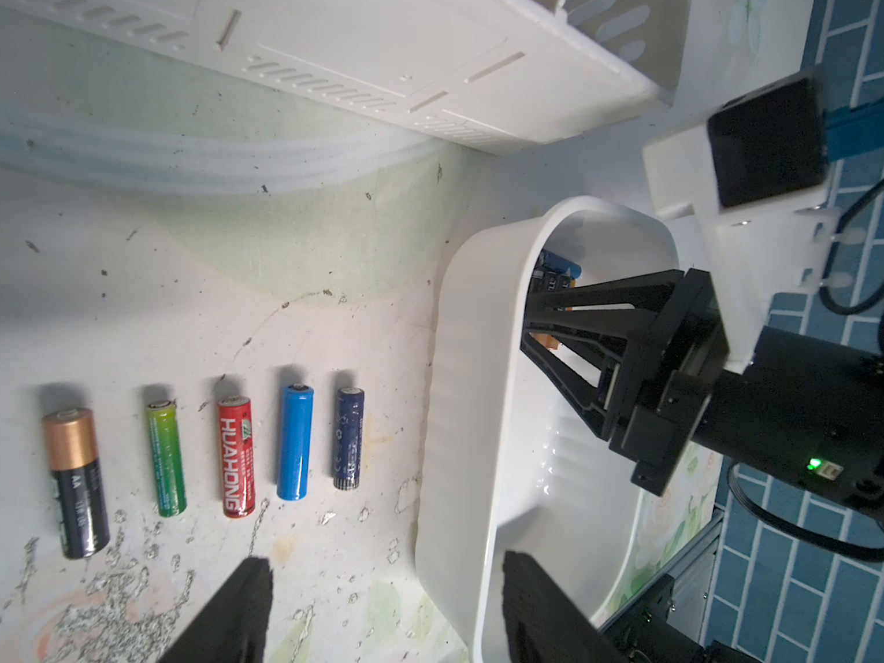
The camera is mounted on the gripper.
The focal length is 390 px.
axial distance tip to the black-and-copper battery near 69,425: 40 millimetres.
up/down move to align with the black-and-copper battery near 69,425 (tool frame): Up by 5 millimetres.
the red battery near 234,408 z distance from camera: 158 millimetres.
